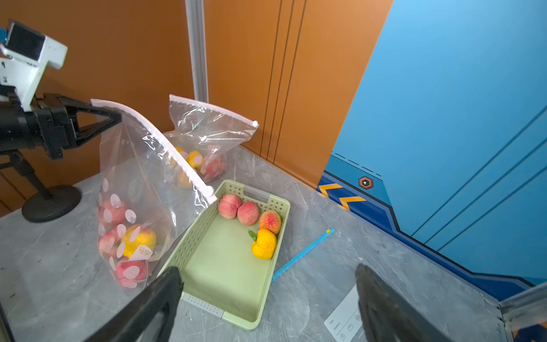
Looking at this frame, how far are the fingertips from the white slider at pixel 209,191, in inches?
=> Close to 8.4 inches.
If the end effector travels 7.1 inches straight along where it's pointed, does it stop short of the yellow fruit at pixel 263,244?
=> yes
Is the tool tip left of the yellow fruit at pixel 263,244?
=> no
For alignment with the green basket at pixel 189,236, would you move the gripper left or right?
=> Left!
How far ahead along the tool axis is the green basket at pixel 189,236 from the TCP, in inches?
=> 10.6 inches in the pointing direction.
